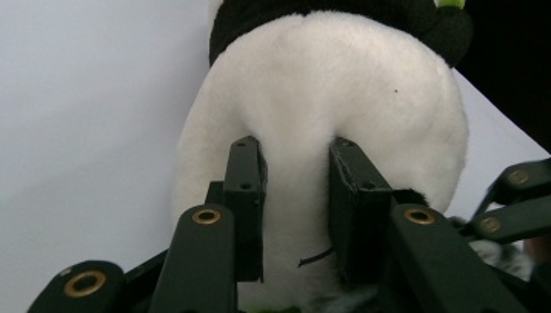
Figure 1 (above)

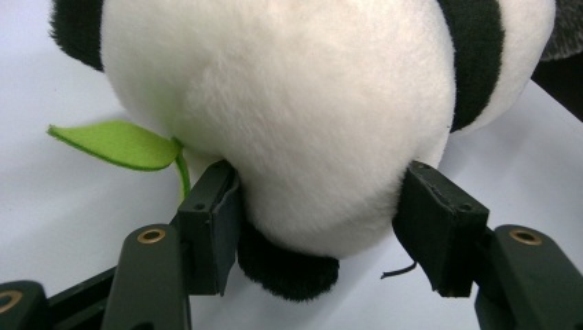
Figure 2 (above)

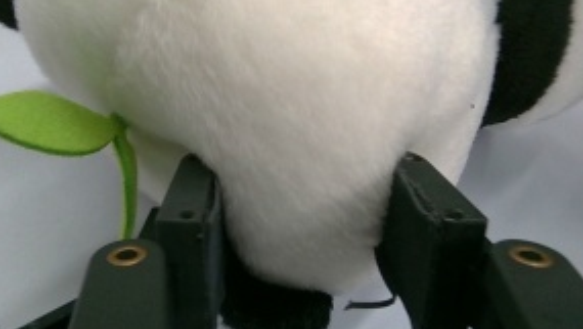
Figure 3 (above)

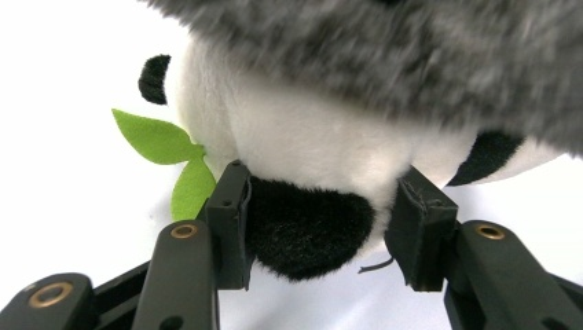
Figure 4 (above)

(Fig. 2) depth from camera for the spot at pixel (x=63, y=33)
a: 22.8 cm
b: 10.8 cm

b

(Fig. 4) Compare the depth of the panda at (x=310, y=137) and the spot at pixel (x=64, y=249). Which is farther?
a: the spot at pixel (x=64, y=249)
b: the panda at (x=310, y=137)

a

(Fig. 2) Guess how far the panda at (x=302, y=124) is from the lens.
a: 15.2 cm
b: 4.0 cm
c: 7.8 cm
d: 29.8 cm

c

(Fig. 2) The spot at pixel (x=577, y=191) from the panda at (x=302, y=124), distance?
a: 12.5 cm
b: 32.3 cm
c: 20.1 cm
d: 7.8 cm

b

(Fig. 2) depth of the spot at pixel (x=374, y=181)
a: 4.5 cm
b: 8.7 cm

b

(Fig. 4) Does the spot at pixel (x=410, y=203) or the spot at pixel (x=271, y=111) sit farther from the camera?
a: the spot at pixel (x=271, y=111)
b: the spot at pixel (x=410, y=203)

a

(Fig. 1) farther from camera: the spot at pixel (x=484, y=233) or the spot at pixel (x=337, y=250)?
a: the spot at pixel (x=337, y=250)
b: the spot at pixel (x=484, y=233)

b

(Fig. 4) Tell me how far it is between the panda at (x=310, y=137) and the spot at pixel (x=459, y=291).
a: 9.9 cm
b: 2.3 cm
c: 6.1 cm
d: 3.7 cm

c

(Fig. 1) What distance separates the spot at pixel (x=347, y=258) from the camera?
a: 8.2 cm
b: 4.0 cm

a

